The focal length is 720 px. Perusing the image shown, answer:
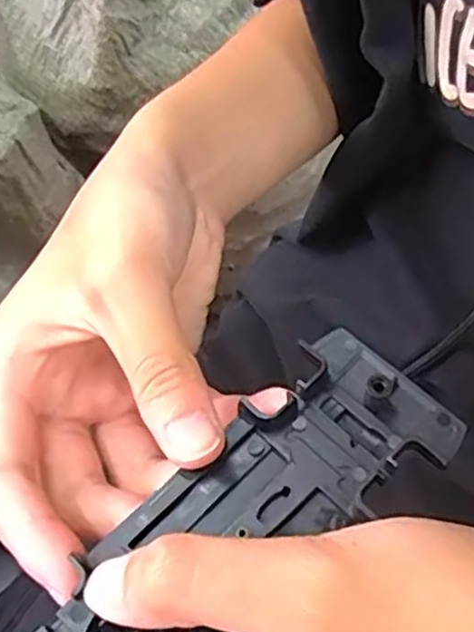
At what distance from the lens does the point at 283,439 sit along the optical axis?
18.5cm

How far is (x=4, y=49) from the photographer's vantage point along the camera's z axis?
823 millimetres

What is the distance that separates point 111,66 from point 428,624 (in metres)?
0.682

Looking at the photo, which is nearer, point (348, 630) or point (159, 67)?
point (348, 630)

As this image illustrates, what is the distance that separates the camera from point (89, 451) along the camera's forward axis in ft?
0.685

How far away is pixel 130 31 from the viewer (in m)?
0.725

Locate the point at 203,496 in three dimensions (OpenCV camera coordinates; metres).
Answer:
(-0.008, 0.045, 0.180)

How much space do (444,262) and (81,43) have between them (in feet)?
1.938

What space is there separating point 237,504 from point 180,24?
2.179 ft

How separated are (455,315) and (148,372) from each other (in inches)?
6.76

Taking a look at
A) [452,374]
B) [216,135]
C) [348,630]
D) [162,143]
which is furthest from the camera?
[452,374]

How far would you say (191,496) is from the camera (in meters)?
0.180

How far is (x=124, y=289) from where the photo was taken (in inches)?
7.48

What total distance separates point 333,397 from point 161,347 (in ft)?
0.155

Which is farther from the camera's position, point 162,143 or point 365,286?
point 365,286

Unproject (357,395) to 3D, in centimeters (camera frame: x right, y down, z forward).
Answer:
(3.2, 2.1, 19.2)

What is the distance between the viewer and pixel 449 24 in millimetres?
260

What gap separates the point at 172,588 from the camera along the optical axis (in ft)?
0.473

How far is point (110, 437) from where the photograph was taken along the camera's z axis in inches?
8.56

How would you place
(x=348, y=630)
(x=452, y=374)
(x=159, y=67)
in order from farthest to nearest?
(x=159, y=67)
(x=452, y=374)
(x=348, y=630)

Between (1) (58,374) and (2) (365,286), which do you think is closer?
(1) (58,374)

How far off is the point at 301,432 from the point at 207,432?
2.5cm

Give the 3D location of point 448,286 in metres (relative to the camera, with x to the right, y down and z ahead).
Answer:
(0.095, -0.013, 0.320)
